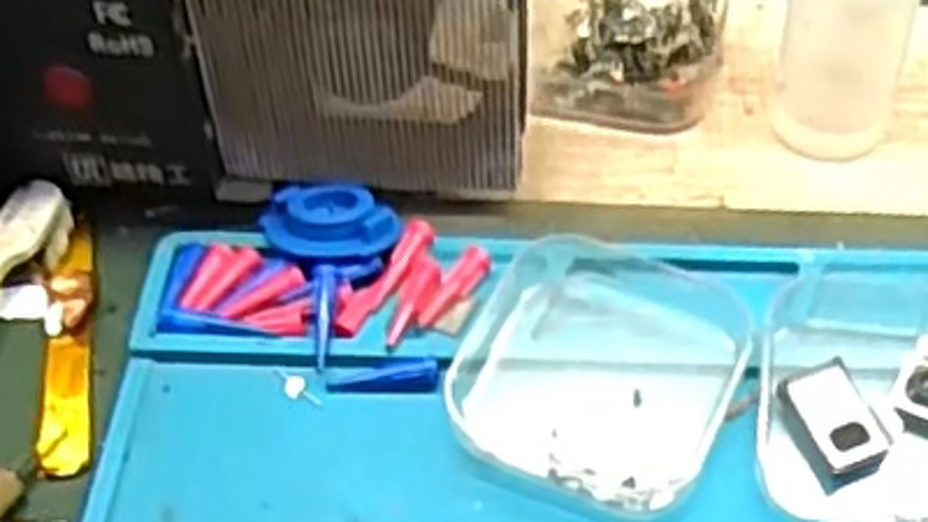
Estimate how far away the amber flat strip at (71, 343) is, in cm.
33.6
